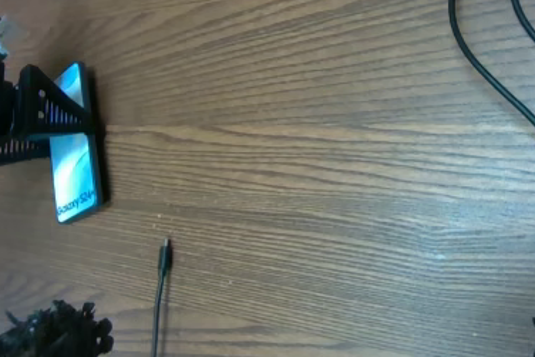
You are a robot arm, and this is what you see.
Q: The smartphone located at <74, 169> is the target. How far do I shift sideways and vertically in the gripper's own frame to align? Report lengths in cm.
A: Left 25 cm, down 13 cm.
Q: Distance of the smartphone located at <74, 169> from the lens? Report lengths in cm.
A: Roughly 46 cm.
